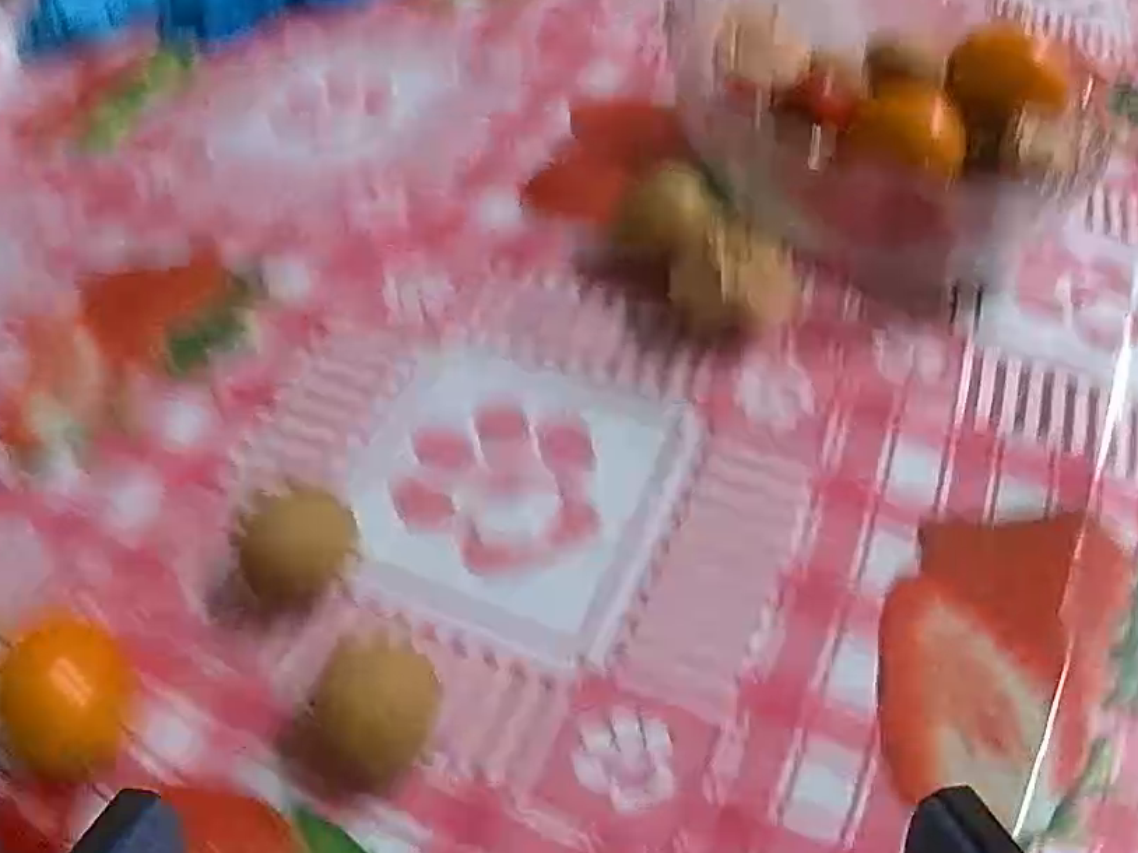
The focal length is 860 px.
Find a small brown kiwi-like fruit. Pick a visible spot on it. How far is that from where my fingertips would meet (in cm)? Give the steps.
Where the fingertips would meet: at (548, 790), depth ~ 12.9 cm
Small brown kiwi-like fruit: at (295, 540), depth ~ 16.7 cm
Forward = object depth - fingertip depth = 16.7 - 12.9 = 3.8 cm
Right of the fingertips ~ -5.0 cm
Down from the fingertips ~ -3.9 cm
Total distance = sqrt(forward**2 + right**2 + down**2) = sqrt(3.8**2 + (-5.0)**2 + (-3.9)**2) = 7.4 cm
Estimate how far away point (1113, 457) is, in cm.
18.1
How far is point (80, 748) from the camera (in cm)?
15.1
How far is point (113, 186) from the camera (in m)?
0.268
